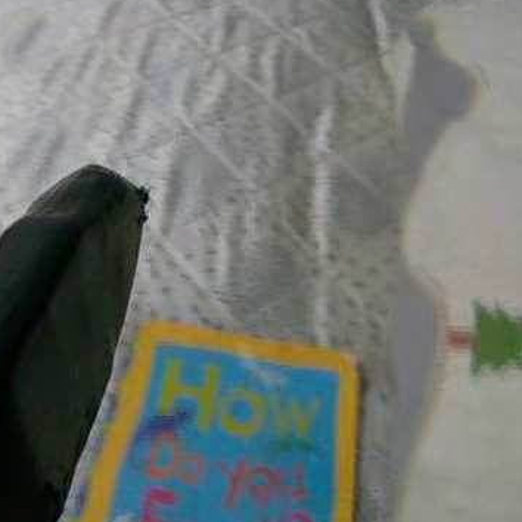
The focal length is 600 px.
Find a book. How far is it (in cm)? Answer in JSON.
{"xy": [230, 435], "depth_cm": 39.4}
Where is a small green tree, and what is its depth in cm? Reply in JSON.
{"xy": [509, 341], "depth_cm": 32.4}
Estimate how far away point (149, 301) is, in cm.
46.0
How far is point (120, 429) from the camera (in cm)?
38.9
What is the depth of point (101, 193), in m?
0.087
